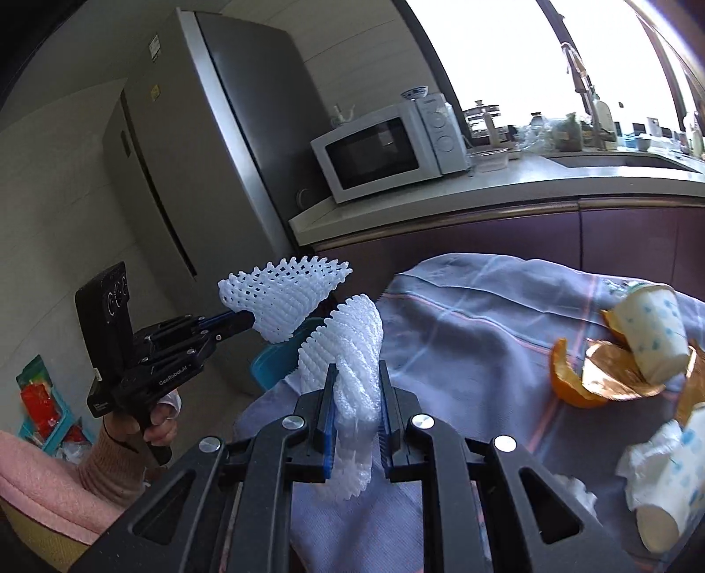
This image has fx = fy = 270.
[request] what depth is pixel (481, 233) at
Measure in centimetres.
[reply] I'd estimate 55.3 cm.
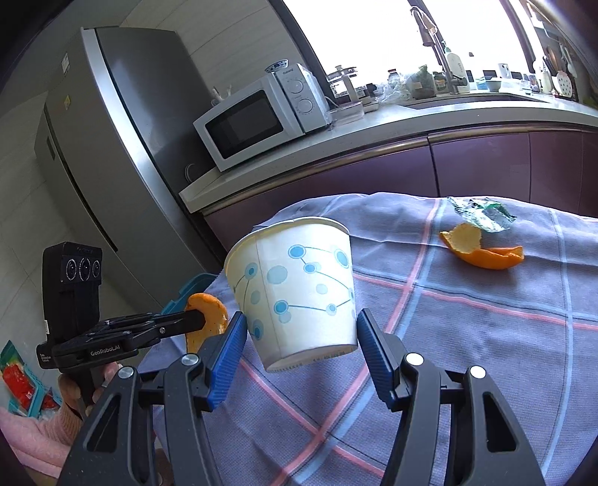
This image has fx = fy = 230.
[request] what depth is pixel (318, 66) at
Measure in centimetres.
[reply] I'd estimate 84.0 cm.
